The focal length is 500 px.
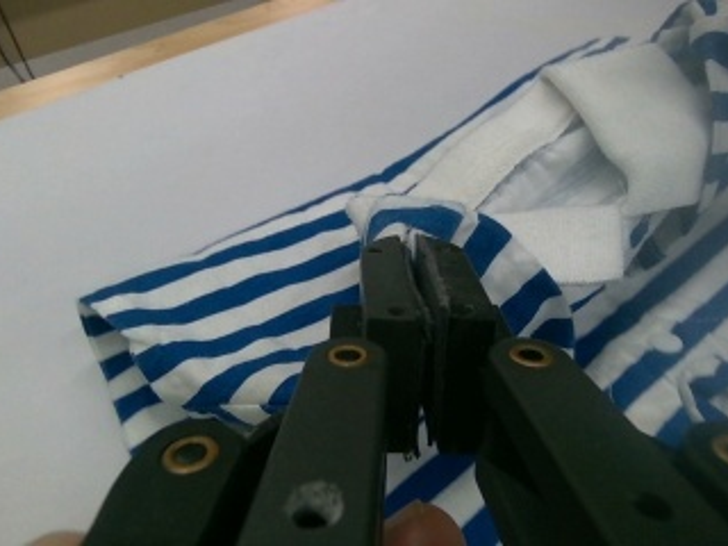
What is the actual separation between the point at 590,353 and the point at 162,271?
0.16m

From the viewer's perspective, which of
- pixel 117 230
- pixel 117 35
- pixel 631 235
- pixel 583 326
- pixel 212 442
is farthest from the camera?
pixel 117 35

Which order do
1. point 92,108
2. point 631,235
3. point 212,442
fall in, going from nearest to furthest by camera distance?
point 212,442 → point 631,235 → point 92,108

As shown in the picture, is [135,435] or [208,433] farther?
[135,435]

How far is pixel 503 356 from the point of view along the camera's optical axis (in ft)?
0.24

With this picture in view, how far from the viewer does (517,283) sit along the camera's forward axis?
11.1 cm

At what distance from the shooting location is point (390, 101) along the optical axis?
11.65 inches

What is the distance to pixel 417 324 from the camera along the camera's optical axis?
7.8cm

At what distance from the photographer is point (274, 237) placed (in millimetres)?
212

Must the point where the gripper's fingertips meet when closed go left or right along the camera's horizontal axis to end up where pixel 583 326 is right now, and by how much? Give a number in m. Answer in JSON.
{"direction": "right", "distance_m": 0.069}

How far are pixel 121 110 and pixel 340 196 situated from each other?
6.76 inches

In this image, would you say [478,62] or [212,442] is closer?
[212,442]

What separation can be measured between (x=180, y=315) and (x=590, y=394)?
6.09 inches

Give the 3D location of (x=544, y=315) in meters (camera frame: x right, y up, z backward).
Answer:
(0.043, -0.010, -0.119)

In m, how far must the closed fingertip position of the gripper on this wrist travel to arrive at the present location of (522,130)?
0.08

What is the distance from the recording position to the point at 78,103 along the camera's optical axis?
0.31 metres

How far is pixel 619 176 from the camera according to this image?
15.0 centimetres

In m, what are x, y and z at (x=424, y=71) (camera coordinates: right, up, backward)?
(0.039, 0.131, -0.322)

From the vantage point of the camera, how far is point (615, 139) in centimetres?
14.6

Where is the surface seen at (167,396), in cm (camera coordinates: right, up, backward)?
(-6.3, -4.0, -15.8)

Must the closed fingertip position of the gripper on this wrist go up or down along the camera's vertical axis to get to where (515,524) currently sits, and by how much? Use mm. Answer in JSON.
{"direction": "down", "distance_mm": 32}

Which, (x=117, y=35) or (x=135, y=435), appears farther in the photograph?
(x=117, y=35)

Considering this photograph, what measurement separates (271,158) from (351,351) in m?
0.20

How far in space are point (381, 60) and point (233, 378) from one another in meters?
0.26

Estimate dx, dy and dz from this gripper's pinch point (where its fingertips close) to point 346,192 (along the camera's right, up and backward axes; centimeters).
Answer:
(-1.6, 4.0, -11.9)

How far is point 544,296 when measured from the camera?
115 mm

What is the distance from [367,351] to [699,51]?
0.16 meters
